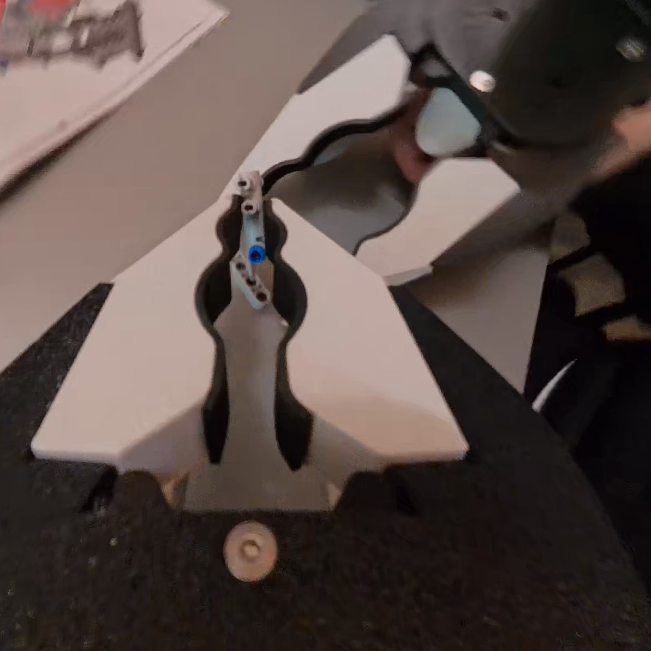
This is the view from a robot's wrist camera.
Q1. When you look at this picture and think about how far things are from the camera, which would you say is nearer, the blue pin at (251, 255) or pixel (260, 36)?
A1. That's the blue pin at (251, 255).

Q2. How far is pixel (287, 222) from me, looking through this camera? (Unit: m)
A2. Somewhere near 0.116m.

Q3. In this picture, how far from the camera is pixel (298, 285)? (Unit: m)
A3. Somewhere near 0.098m.

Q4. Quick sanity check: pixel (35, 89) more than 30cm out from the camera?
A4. no

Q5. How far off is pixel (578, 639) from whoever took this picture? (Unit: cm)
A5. That's 5.5cm.

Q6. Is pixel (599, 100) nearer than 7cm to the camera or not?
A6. no

